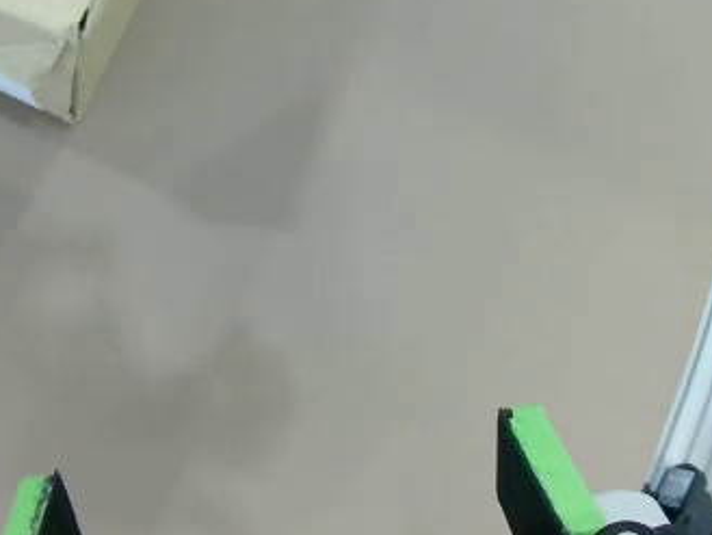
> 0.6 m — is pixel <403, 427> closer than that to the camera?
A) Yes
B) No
A
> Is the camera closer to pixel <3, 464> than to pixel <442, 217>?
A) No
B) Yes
B
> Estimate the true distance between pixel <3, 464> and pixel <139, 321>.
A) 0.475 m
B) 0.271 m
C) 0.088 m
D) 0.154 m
C
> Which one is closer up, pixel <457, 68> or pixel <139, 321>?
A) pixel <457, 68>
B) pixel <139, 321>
B
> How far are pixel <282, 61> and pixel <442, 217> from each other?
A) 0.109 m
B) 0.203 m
A
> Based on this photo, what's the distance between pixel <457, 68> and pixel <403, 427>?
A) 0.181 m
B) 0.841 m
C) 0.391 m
A
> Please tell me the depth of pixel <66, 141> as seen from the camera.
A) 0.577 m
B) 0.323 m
B
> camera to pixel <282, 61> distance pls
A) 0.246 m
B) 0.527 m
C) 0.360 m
C
